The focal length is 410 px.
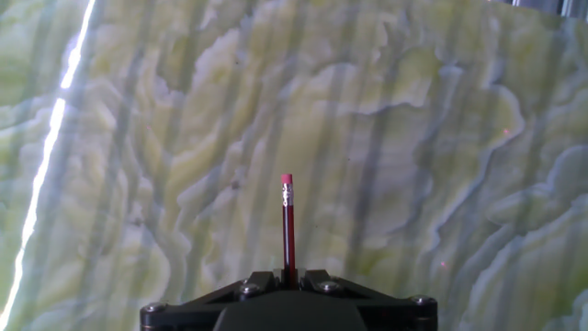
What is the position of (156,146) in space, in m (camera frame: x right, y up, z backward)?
(-0.110, 0.012, -0.327)

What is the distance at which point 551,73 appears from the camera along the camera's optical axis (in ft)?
1.054

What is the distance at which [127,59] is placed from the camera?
329 mm

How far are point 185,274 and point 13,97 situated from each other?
0.643ft

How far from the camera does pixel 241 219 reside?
32.3cm

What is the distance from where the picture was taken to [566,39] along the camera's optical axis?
1.057 ft

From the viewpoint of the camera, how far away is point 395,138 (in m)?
0.322

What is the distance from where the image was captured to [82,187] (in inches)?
12.88

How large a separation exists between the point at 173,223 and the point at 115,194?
0.168 feet

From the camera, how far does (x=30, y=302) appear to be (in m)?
0.325

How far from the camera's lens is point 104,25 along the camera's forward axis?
0.331 m

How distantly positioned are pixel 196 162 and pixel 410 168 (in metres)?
0.167

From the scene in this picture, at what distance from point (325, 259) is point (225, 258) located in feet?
0.255

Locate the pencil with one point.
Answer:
(288,225)

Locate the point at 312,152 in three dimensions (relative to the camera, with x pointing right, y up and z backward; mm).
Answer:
(13, 7, -324)
